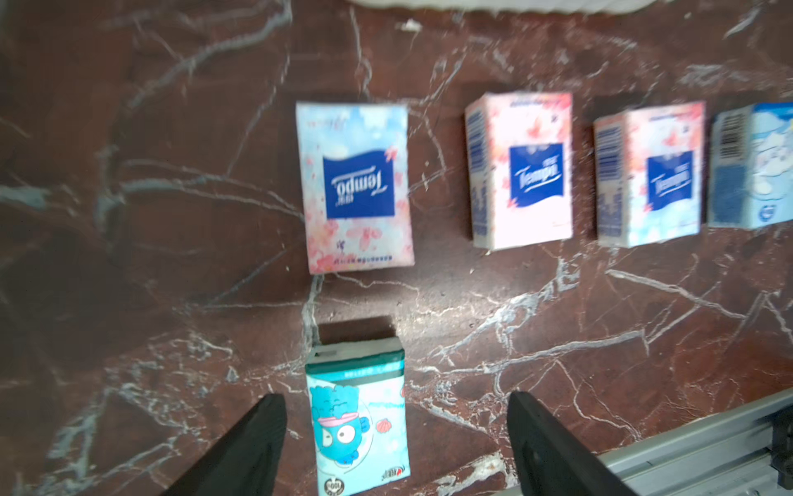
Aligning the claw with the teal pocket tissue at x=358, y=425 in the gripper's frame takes 2.0 centimeters to the left and 5.8 centimeters down.
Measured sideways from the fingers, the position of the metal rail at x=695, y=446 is 25.6 centimeters to the right.
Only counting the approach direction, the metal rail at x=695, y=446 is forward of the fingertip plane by 7.7 centimeters.
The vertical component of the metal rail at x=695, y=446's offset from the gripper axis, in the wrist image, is 16.1 centimeters down.
